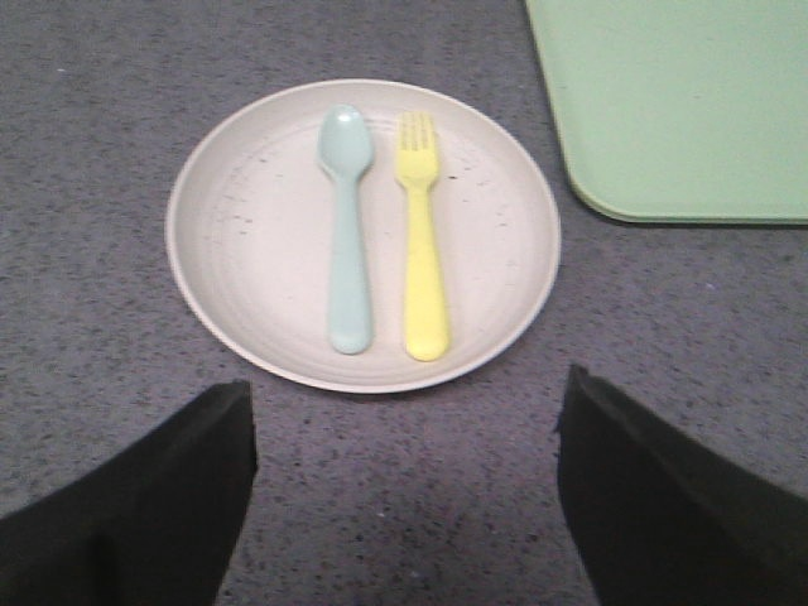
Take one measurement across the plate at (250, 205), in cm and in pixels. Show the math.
Actual size ≈ 19.8 cm
Edges: (166, 236), (559, 236)
Apparent size = 559 - 166 = 393 px
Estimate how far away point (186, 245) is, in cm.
31.2
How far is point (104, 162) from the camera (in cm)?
36.4
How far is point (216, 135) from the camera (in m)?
0.341
